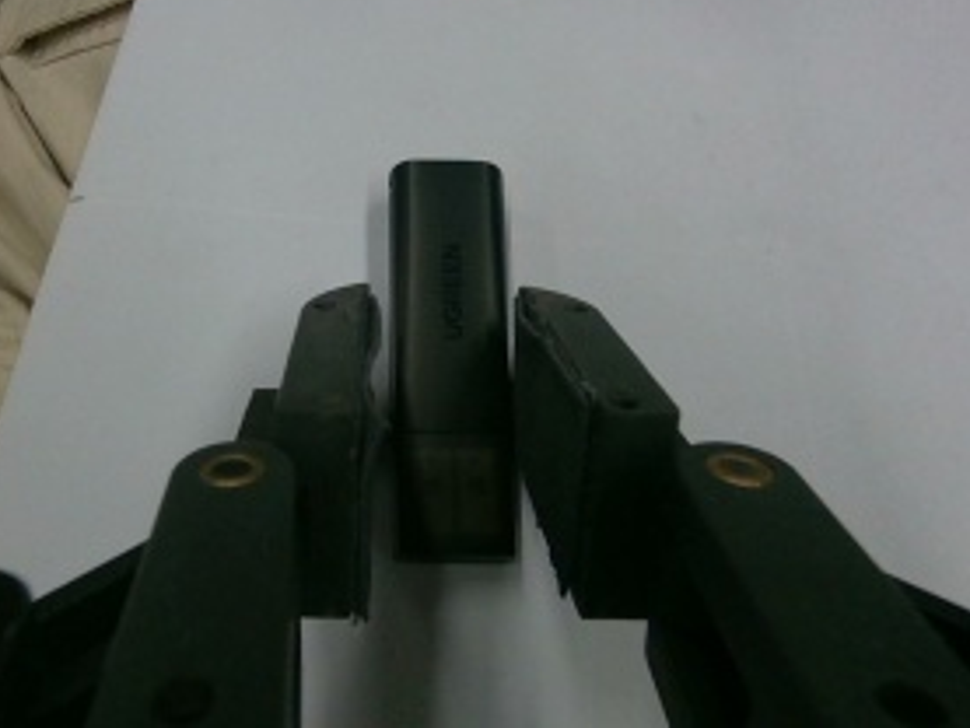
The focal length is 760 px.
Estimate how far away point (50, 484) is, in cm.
10.8
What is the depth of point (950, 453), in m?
0.11
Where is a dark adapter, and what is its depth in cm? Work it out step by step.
Location: (449, 358)
Opposite edges: (445, 161), (458, 560)
Span in the image = sqrt((458 - 445)**2 + (560 - 161)**2) = 399 px
Physical span ~ 5.4 cm
Depth = focal length * physical span / span in the image = 760 * 5.4 / 399 = 10.3 cm
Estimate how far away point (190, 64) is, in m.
0.15
